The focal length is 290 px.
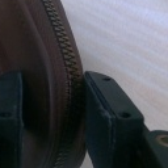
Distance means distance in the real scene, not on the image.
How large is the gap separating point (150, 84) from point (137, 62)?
17mm

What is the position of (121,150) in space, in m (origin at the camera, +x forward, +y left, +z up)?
(0.079, -0.009, -0.017)

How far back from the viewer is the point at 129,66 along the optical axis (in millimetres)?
196

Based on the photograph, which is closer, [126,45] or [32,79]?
[32,79]

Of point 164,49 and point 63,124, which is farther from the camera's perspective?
point 164,49

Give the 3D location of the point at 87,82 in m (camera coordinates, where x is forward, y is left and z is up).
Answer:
(0.103, -0.001, 0.001)

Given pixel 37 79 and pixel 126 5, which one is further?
pixel 126 5

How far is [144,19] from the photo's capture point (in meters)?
0.19

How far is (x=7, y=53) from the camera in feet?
0.39

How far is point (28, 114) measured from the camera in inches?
4.47

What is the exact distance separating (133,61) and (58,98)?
0.345 feet

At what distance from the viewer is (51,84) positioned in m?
0.10

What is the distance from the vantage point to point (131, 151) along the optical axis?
0.262 feet

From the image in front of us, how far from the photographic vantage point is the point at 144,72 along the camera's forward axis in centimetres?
19.7

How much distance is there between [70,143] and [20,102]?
0.04 metres

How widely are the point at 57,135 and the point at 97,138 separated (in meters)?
0.02

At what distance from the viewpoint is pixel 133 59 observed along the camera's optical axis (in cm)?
19.5

